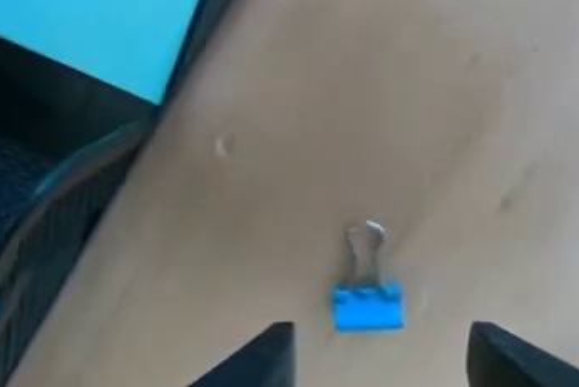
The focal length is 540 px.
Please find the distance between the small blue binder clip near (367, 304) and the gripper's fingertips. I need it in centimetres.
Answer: 2.0 centimetres.
